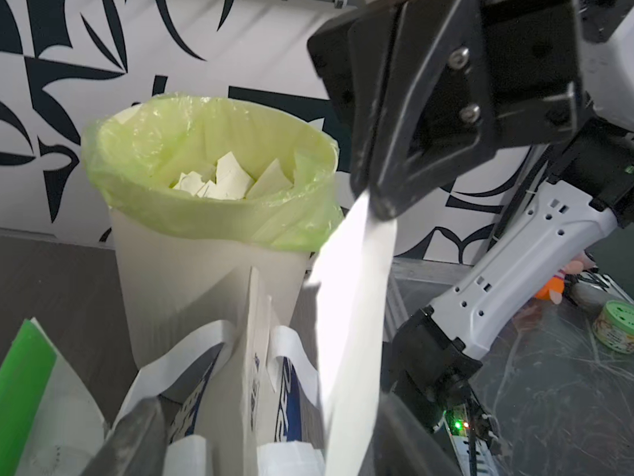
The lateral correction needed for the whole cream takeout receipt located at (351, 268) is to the right.
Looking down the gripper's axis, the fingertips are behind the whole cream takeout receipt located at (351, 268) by 2.6 centimeters.
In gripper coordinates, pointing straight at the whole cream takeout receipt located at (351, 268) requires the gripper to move up.
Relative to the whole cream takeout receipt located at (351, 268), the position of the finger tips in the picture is lower.
